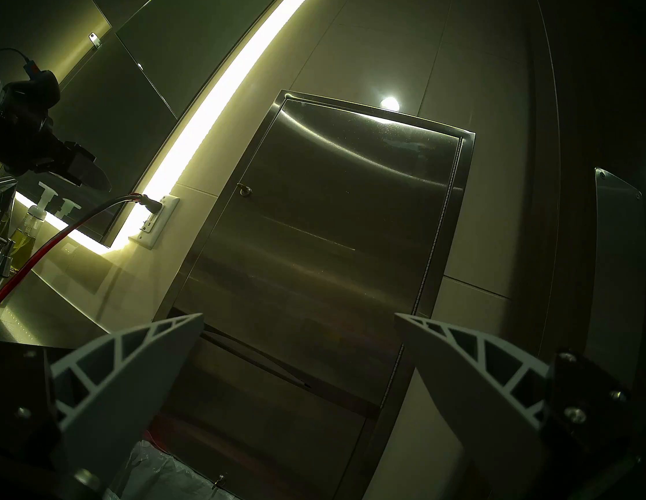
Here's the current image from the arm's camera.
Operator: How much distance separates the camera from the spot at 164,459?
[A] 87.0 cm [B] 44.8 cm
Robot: B
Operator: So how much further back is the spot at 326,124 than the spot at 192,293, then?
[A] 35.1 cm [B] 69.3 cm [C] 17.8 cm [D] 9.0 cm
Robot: D
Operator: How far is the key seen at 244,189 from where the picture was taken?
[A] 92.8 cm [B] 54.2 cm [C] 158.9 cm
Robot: B
